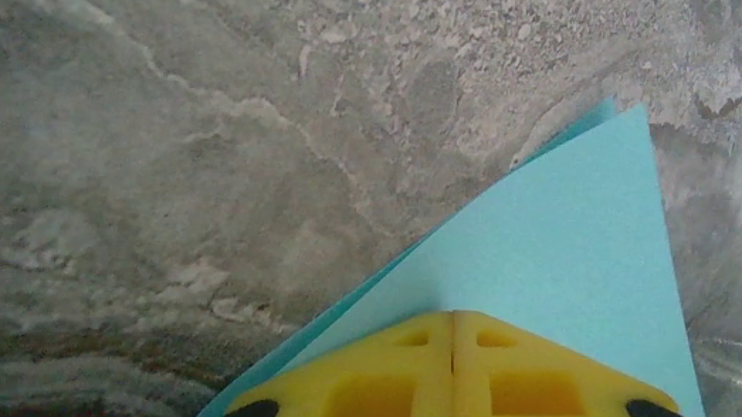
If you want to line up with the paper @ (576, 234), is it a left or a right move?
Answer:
Right, judging by the image.
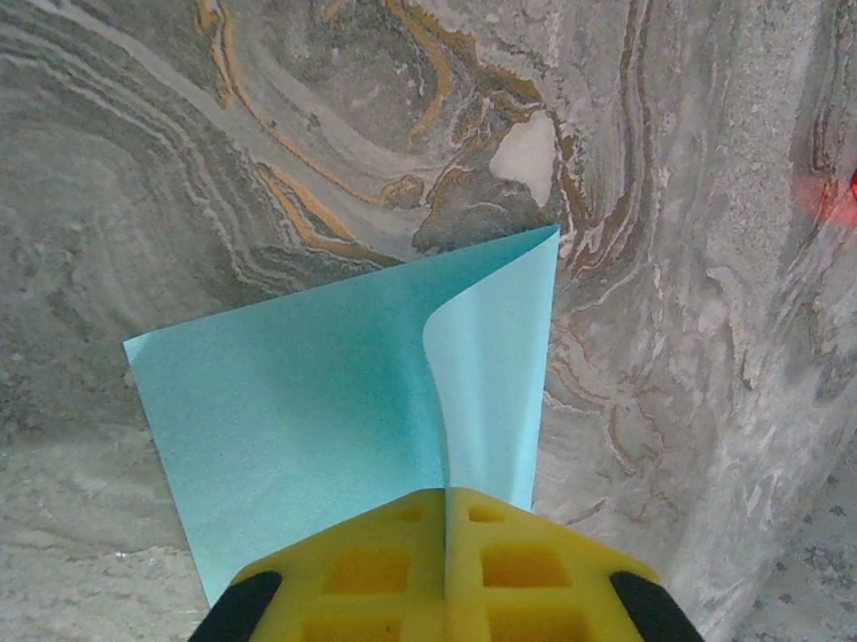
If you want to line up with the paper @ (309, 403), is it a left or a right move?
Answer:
Left, judging by the image.
